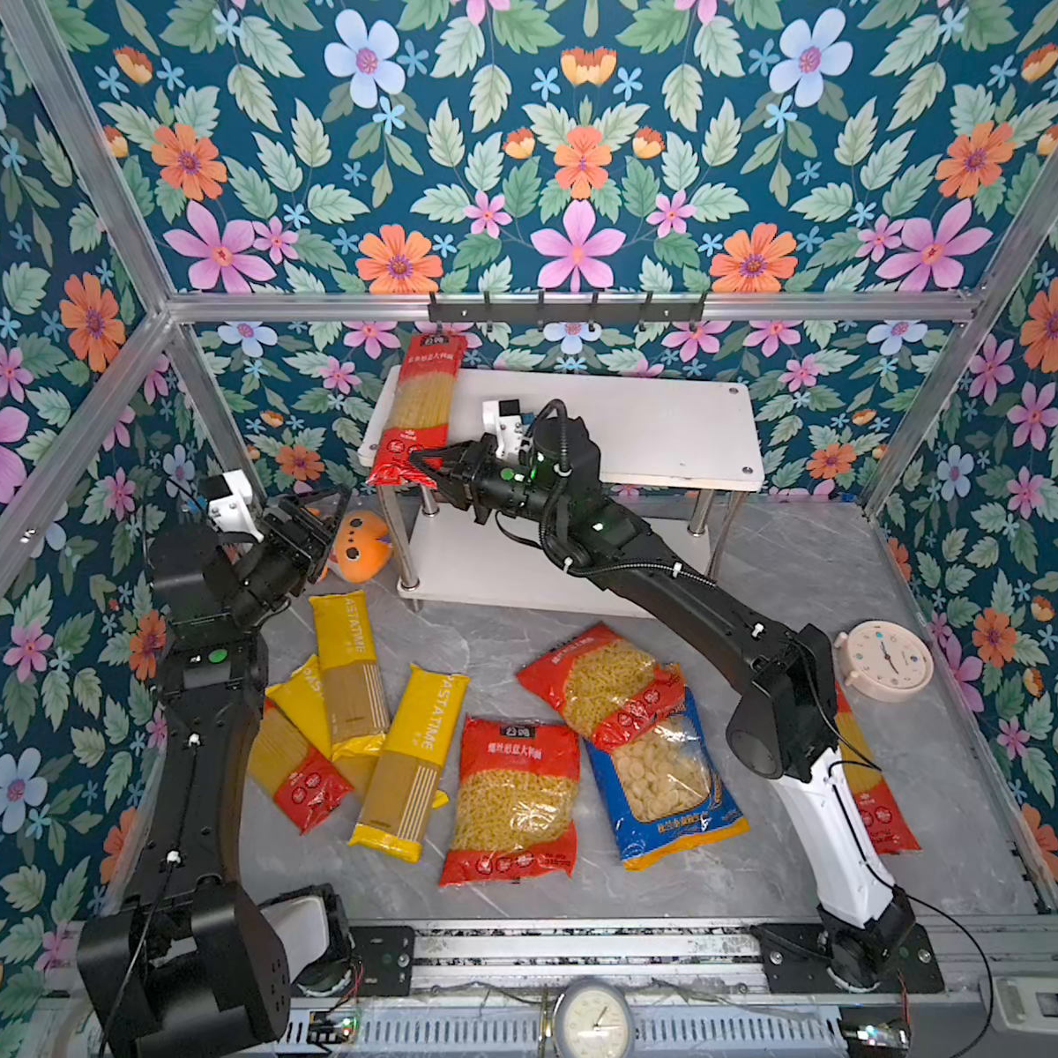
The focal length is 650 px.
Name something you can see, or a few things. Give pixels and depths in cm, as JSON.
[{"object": "grey control box", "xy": [1014, 1003], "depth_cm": 69.9}, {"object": "black hook rail", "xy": [486, 311], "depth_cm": 94.2}, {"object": "round white clock", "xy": [883, 660], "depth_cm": 98.3}]
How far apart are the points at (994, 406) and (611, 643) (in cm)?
66.2
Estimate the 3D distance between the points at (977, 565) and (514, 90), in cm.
93.0
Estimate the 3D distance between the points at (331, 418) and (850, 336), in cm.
85.6
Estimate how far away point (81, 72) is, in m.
0.74
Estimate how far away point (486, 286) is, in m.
0.94
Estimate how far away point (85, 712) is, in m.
0.83
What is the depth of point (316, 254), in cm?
90.4
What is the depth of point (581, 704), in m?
0.89
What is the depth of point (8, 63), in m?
0.69
